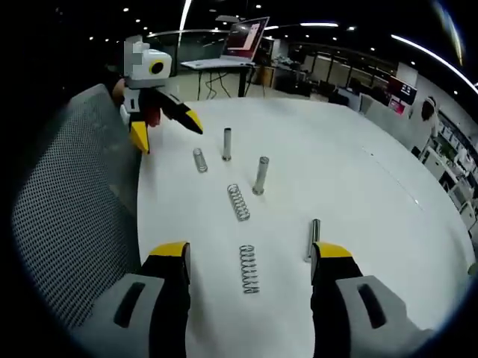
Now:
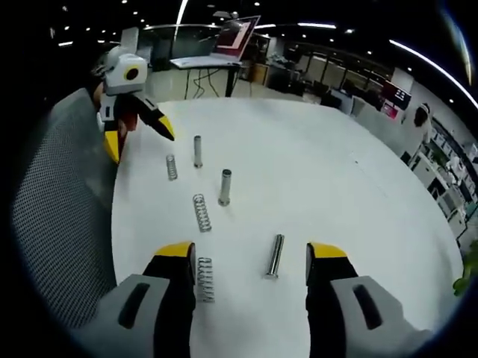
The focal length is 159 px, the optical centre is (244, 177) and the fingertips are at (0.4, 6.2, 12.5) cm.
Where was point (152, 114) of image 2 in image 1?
[178, 108]
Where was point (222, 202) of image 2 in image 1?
[257, 191]
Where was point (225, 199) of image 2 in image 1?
[260, 188]
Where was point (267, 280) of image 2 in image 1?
[306, 264]
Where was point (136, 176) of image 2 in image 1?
[162, 171]
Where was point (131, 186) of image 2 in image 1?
[157, 180]
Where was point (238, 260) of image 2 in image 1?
[279, 246]
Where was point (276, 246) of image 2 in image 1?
[313, 231]
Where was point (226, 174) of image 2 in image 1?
[264, 161]
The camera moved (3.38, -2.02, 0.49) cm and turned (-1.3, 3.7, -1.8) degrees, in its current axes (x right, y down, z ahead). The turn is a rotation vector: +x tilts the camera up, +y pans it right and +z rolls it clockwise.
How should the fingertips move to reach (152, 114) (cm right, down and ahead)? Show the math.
In image 1: (178, 108)
Lens distortion: too large to triangulate
Depth by eye ≈ 22.0 cm
Right of the camera ≈ -15.5 cm
Down from the camera ≈ -10.7 cm
From the fingertips = (right, down, depth) − fingertips = (-15.5, -10.7, 22.0) − (0.4, 6.2, 12.5) = (-15.9, -16.9, 9.5) cm
Would closing now pinch that exact spot? no
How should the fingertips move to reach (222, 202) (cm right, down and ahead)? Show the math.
In image 1: (257, 191)
Lens distortion: small
Without the rotation = (257, 191) rotated by (1.3, -3.7, 1.8) degrees = (246, 188)
Parallax in x = 246 − 222 = 24 px
Pixels from centre = 246 − 244 = 2 px
Depth = (focal length × move right − pixels from centre × move ahead) ÷ parallax = (159 × 3.38 − 2 × 0.49) ÷ 24 = (537.42 − 0.98) ÷ 24 = 536.44 ÷ 24 = 22.4 cm
Right of the camera = (x − centre x) × depth ÷ focal length = (222 − 244) × 22.4 ÷ 159 = -3.1 cm
Down from the camera = (y − centre y) × depth ÷ focal length = (202 − 177) × 22.4 ÷ 159 = 3.5 cm
From the fingertips = (right, down, depth) − fingertips = (-3.1, 3.5, 22.4) − (0.4, 6.2, 12.5) = (-3.5, -2.7, 9.9) cm
Would closing now pinch that exact spot? no
